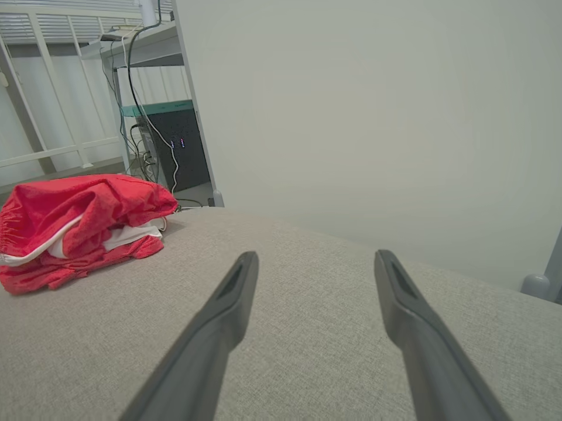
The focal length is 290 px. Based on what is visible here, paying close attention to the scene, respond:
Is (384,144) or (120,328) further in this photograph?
(384,144)

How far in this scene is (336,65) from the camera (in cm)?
60.7

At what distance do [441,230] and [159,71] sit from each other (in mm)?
2673

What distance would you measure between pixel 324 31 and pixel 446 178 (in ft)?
1.256

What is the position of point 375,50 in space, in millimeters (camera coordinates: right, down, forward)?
(177, -300, 544)

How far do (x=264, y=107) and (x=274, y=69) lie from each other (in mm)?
96

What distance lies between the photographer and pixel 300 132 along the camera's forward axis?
726 mm

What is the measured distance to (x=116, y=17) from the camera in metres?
2.240

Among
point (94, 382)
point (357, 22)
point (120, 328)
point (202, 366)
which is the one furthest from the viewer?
point (357, 22)

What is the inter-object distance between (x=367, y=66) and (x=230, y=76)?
408mm

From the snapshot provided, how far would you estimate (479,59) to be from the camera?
0.436 meters

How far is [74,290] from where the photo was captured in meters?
0.351

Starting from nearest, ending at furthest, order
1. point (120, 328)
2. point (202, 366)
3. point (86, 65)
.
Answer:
point (202, 366), point (120, 328), point (86, 65)

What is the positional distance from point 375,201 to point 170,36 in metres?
0.851

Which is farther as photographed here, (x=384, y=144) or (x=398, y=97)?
(x=384, y=144)

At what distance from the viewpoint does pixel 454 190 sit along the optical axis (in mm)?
518

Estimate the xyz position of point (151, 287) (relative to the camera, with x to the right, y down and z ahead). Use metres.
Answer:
(-0.145, 0.087, 0.334)

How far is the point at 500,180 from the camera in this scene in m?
0.461

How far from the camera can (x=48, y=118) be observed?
2.149 m

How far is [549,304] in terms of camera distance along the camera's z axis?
0.258 metres

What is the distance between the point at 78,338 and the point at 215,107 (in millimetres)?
773

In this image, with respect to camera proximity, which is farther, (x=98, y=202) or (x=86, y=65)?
(x=86, y=65)

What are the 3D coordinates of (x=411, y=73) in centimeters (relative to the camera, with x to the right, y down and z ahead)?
(23.4, -24.7, 51.3)
